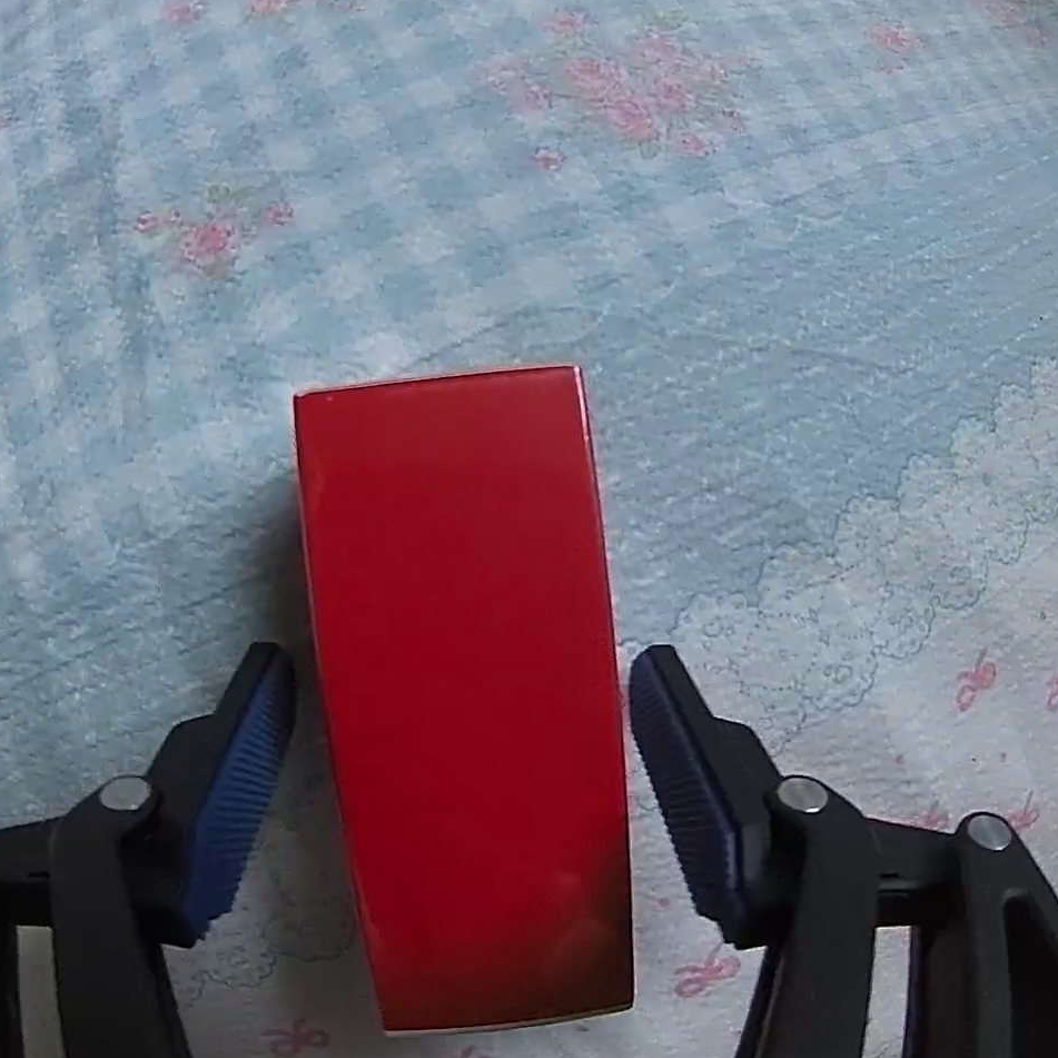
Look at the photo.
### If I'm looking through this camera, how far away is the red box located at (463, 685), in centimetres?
9.0

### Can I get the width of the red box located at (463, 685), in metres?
0.041

